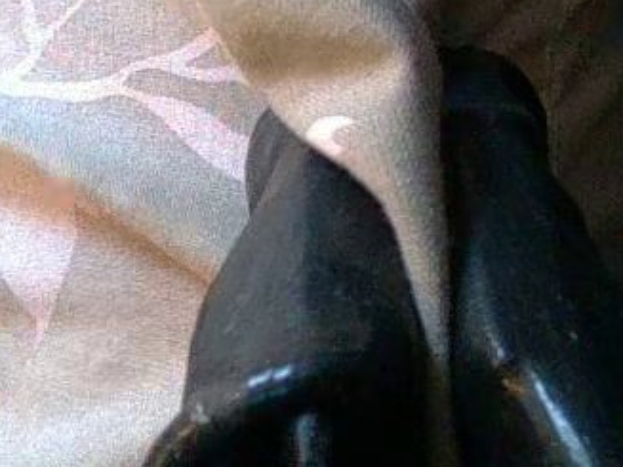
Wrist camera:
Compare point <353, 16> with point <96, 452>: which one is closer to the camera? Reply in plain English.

The nearer one is point <353, 16>.

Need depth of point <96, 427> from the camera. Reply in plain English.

About 10.8 cm from the camera.

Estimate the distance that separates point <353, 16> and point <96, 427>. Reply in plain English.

7.1 cm

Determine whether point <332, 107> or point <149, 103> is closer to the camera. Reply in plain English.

Point <332, 107>, it seems.

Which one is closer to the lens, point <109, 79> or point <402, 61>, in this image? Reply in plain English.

I'd say point <402, 61>.

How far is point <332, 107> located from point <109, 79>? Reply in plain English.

Somewhere around 5.0 cm.

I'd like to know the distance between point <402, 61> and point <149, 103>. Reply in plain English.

Roughly 4.9 cm.

